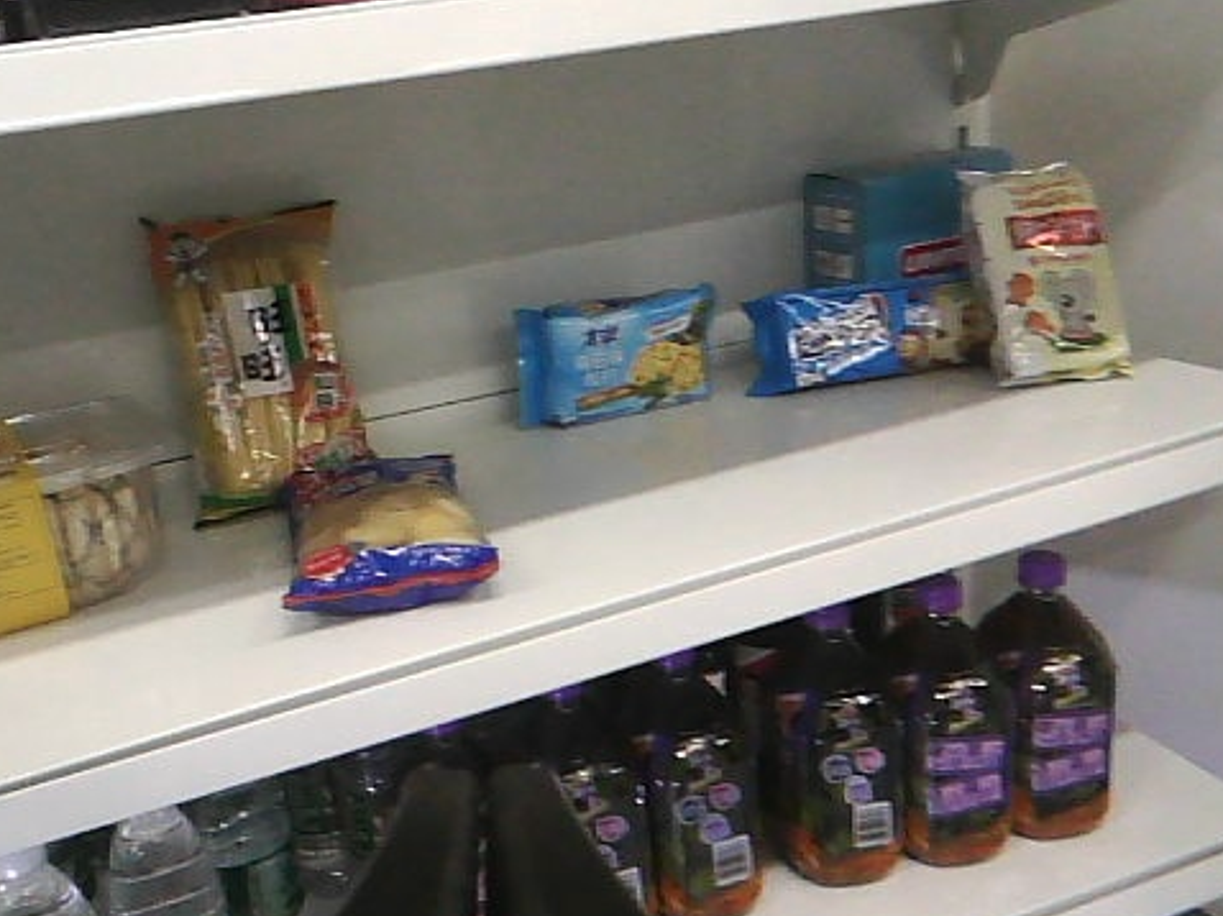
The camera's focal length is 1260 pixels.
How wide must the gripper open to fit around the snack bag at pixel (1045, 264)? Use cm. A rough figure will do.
9 centimeters

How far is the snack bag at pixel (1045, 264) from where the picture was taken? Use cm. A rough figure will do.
90 centimeters

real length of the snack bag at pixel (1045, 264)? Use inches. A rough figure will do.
6 inches

